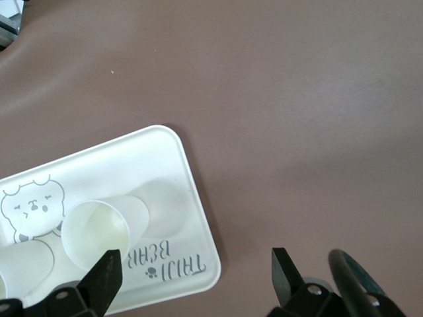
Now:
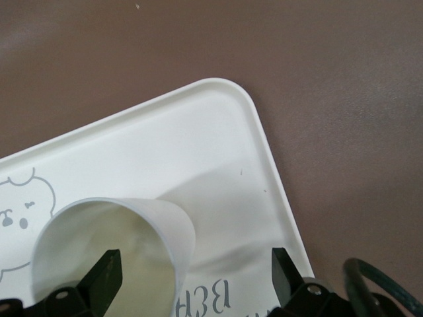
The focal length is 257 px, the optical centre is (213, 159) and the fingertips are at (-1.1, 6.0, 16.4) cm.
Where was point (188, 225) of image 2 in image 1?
[143, 209]
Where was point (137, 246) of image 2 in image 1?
[115, 222]
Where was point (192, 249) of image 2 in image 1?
[146, 223]
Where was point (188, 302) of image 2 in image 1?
[146, 253]
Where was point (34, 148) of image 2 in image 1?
[49, 163]
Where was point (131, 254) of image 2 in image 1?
[112, 227]
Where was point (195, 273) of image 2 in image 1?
[149, 237]
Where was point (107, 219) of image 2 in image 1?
[97, 210]
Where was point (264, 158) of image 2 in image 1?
[187, 172]
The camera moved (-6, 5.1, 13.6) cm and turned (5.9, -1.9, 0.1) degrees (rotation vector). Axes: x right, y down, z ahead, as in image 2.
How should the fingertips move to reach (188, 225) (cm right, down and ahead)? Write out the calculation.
Match in image 1: (143, 209)
Lens distortion: small
With the camera's turn undone = (143, 209) rotated by (-5.9, 1.9, -0.1) degrees = (151, 237)
Parallax in x = 151 - 188 = -37 px
Pixels from centre = 151 - 213 = -62 px
Depth = (focal length * move right - pixels from centre * move ahead) / parallax = (257 * (-6) - (-62) * 13.6) / (-37) = (-1542 - (-843.2)) / (-37) = -698.8 / (-37) = 18.9 cm
Right of the camera = (x - centre x) * depth / focal length = (188 - 213) * 18.9 / 257 = -1.8 cm
Down from the camera = (y - centre y) * depth / focal length = (225 - 159) * 18.9 / 257 = 4.9 cm
From the fingertips = (right, down, depth) - fingertips = (-1.8, 4.9, 18.9) - (-1.1, 6.0, 16.4) = (-0.7, -1.1, 2.5) cm
Would the fingertips close on that exact spot? no
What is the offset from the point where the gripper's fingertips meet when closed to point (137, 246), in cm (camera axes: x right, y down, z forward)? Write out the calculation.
Match in image 1: (115, 222)
Lens distortion: small
With the camera's turn undone = (115, 222) rotated by (-5.9, 1.9, -0.1) degrees = (122, 250)
Parallax in x = 122 - 137 = -15 px
Pixels from centre = 122 - 213 = -91 px
Depth = (focal length * move right - pixels from centre * move ahead) / parallax = (257 * (-6) - (-91) * 13.6) / (-15) = (-1542 - (-1237.6)) / (-15) = -304.4 / (-15) = 20.3 cm
Right of the camera = (x - centre x) * depth / focal length = (137 - 213) * 20.3 / 257 = -6.0 cm
Down from the camera = (y - centre y) * depth / focal length = (246 - 159) * 20.3 / 257 = 6.9 cm
From the fingertips = (right, down, depth) - fingertips = (-6.0, 6.9, 20.3) - (-1.1, 6.0, 16.4) = (-4.9, 0.9, 3.9) cm
Would the fingertips close on that exact spot? no
